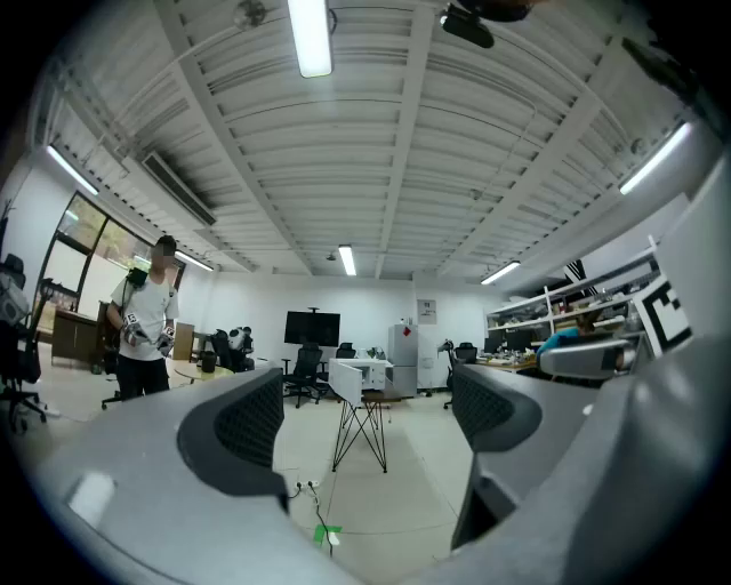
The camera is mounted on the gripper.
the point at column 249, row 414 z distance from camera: 0.049 meters
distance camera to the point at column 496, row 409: 0.047 meters
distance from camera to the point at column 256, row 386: 0.057 meters
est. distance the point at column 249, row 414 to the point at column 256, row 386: 0.011 meters
